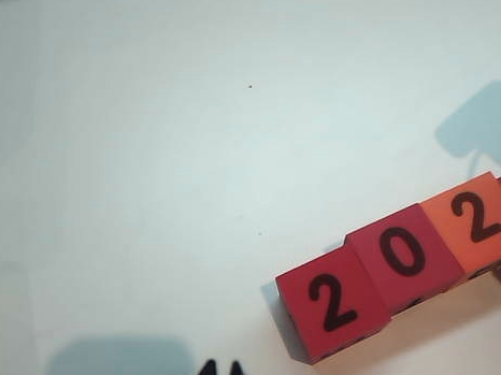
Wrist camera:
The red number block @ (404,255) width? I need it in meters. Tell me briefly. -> The red number block @ (404,255): about 0.050 meters.
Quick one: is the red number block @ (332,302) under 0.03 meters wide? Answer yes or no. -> No
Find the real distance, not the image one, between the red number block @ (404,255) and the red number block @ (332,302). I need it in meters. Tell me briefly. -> Straight line: 0.052 meters.
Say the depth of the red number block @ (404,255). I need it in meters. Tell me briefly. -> Approximately 0.292 meters.
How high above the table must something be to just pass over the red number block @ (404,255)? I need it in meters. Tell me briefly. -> It reaches 0.051 meters.
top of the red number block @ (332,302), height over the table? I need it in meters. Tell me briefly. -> Its top is 0.051 meters up.
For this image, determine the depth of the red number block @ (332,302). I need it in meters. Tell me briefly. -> I'd estimate 0.283 meters.
